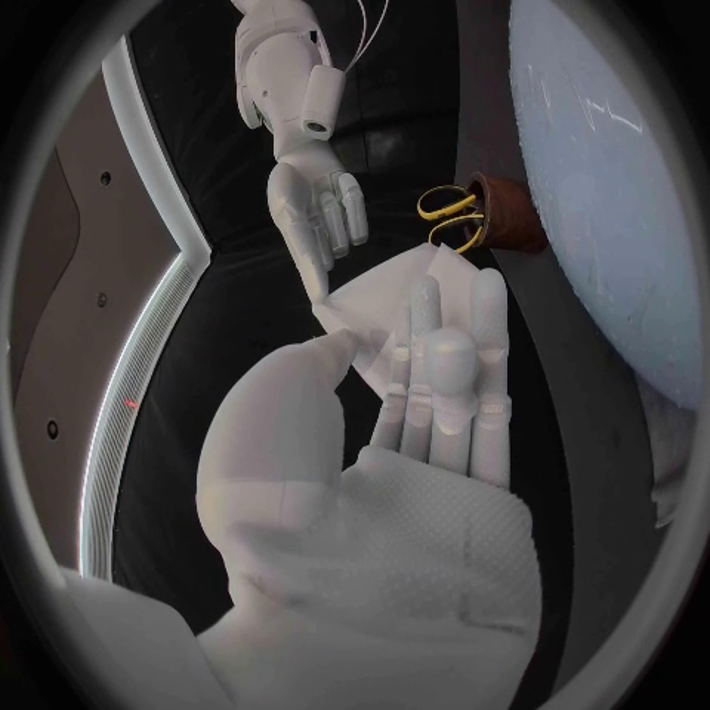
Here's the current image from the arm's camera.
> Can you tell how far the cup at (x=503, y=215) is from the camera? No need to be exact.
about 18 cm
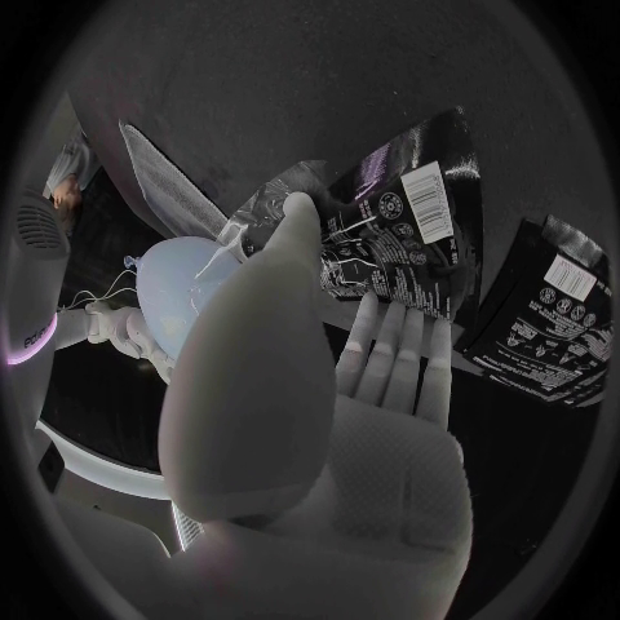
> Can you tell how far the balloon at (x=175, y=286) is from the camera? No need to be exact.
about 18 cm
